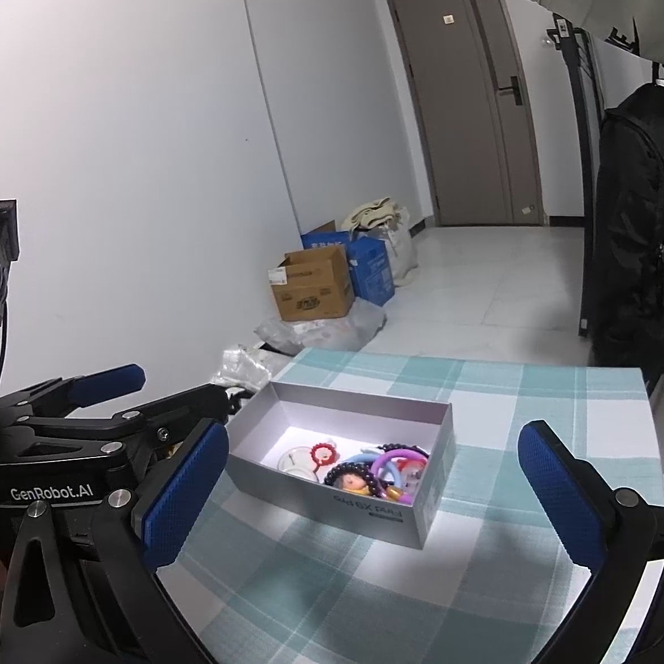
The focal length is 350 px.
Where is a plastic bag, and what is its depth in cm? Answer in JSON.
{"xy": [352, 331], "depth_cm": 122.8}
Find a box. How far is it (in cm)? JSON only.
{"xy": [289, 415], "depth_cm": 34.4}
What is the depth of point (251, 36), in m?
1.021
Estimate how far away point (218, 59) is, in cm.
92.5
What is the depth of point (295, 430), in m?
0.345
